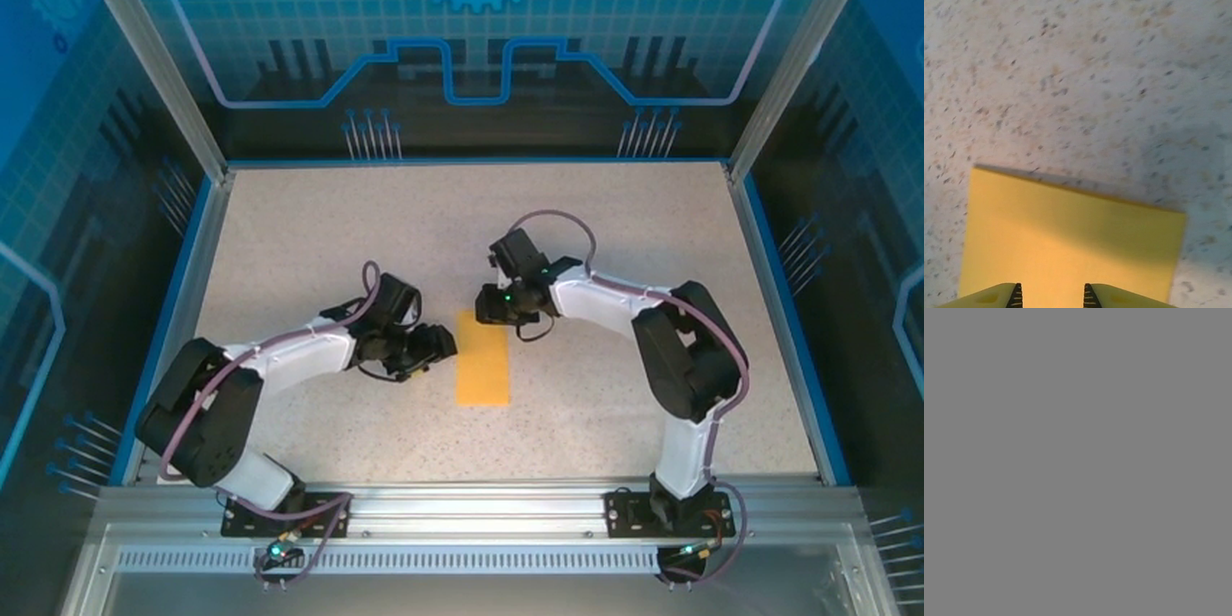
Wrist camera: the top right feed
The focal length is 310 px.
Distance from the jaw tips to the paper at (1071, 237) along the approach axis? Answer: About 3.8 centimetres along the axis.
